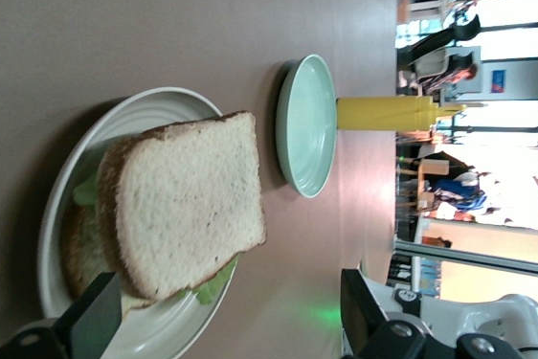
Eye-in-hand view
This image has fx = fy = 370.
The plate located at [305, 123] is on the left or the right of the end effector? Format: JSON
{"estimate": "right"}
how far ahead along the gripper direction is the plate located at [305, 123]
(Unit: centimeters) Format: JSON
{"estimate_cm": 40.0}
